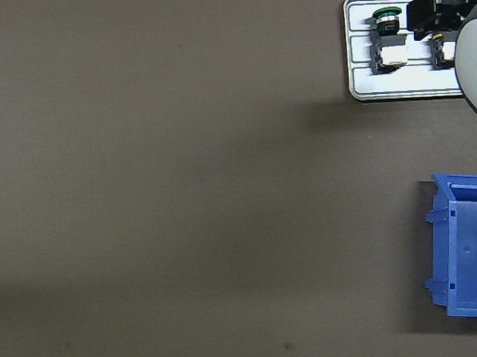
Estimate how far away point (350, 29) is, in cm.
87.5
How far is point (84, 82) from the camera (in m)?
0.869
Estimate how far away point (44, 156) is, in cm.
85.5
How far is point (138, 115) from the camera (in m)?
0.864
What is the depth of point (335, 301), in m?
0.843
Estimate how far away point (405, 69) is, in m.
0.863
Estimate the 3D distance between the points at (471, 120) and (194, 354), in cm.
48.7
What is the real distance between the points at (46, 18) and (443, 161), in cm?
57.4
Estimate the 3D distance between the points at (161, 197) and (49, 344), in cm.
24.3
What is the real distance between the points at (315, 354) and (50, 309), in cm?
35.5
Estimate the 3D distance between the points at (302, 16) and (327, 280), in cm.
36.2
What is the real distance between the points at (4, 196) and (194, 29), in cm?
34.5
